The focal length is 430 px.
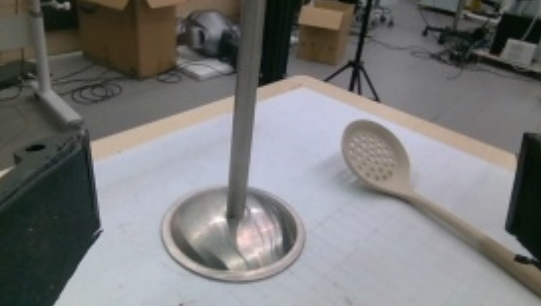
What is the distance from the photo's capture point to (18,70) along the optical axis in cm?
208.4

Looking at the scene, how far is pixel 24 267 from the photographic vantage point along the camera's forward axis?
0.217 feet

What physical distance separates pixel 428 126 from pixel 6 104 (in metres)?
1.891

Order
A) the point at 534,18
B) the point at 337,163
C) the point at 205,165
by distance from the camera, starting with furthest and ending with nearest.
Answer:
the point at 534,18, the point at 337,163, the point at 205,165

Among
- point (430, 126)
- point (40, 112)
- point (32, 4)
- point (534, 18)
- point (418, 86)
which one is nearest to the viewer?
point (430, 126)

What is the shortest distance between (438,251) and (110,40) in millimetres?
2233

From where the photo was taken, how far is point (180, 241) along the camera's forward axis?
42.5cm

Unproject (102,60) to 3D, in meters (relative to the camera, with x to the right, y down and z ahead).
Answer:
(-0.963, -0.530, 2.402)

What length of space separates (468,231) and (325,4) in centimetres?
273.5

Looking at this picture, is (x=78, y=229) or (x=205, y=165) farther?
(x=205, y=165)

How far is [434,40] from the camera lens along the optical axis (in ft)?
12.856

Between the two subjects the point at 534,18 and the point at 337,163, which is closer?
the point at 337,163

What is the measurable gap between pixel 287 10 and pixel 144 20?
0.909 meters

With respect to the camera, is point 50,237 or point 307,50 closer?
point 50,237

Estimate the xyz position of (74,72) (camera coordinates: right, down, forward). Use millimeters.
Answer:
(-1074, -441, 2295)

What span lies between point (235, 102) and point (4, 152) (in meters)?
1.556

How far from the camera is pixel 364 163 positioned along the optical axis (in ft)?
1.835

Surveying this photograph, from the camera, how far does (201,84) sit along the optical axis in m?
2.360

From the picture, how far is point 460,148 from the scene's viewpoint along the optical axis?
69.1cm

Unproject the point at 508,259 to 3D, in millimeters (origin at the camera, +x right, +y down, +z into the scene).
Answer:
(245, 109, 459)

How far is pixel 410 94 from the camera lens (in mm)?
2677

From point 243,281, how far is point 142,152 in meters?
0.252

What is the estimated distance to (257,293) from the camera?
0.387 m
